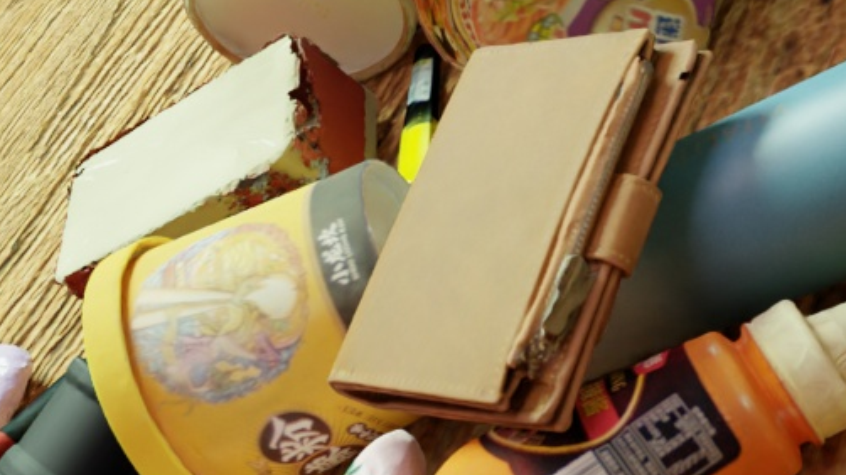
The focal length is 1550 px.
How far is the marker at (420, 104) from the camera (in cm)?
73.9
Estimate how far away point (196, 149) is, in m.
0.72
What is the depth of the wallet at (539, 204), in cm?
49.1
